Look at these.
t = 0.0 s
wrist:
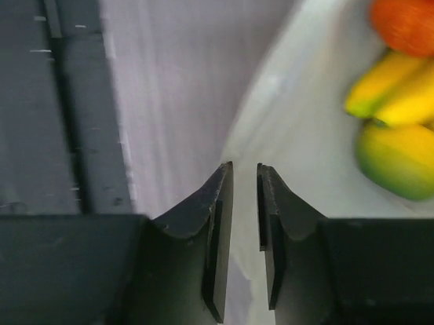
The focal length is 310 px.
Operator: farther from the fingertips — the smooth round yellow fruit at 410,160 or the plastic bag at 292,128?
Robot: the smooth round yellow fruit
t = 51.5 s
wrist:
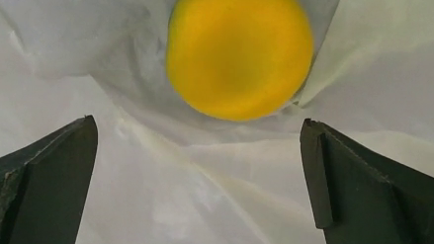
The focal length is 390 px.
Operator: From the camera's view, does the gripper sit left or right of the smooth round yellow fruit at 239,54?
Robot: left
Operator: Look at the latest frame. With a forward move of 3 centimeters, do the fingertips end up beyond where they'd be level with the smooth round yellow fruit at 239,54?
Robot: no
